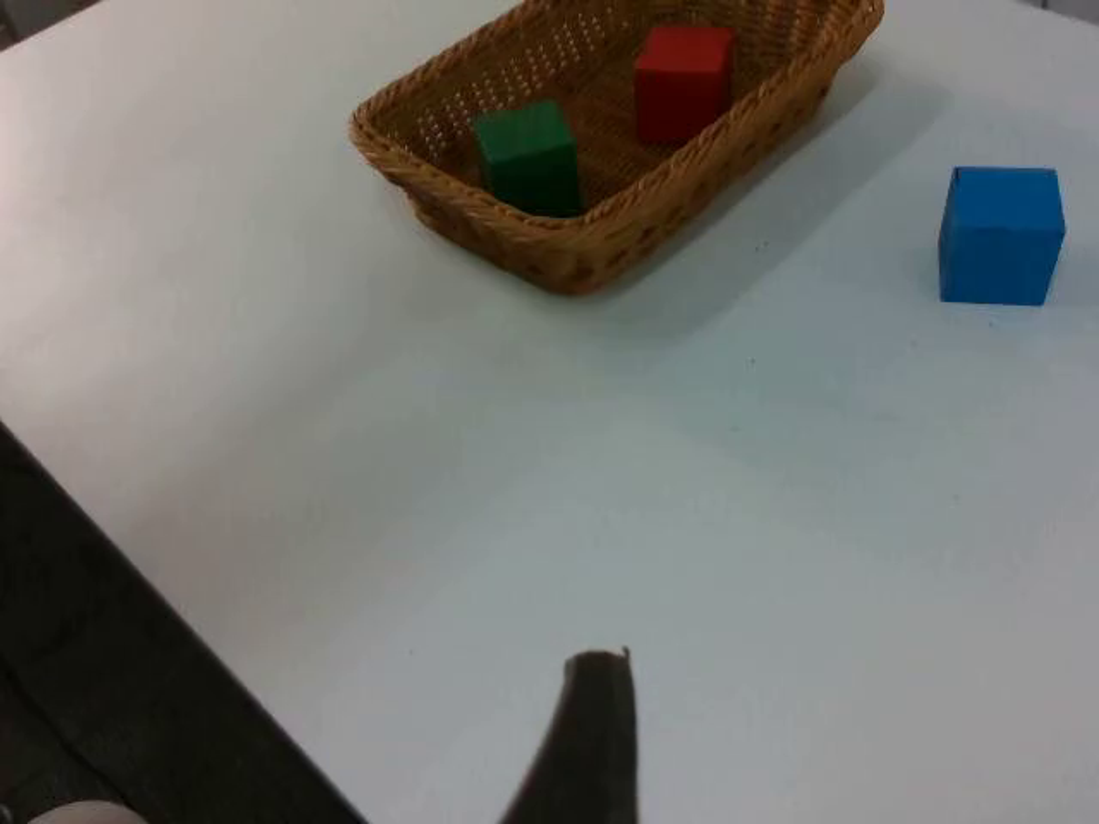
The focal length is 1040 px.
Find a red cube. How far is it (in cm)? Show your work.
Location: (682, 79)
Opposite edges: (634, 85), (730, 88)
Size in the image = sqrt((730 - 634)^2 + (88 - 85)^2) = 96 px
True size: about 5.6 cm
Depth = focal length * true size / size in the image = 1040 * 5.6 / 96 = 60.7 cm
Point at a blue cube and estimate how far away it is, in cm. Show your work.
Location: (1000, 237)
Opposite edges: (999, 304), (1005, 167)
Size in the image = sqrt((1005 - 999)^2 + (304 - 167)^2) = 137 px
True size: about 6.8 cm
Depth = focal length * true size / size in the image = 1040 * 6.8 / 137 = 51.6 cm
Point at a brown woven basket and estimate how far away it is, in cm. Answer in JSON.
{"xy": [516, 241], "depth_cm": 52.2}
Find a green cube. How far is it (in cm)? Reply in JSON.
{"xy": [526, 158], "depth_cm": 56.4}
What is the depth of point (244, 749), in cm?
119.8
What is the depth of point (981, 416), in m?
0.496
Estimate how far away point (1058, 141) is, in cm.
62.0
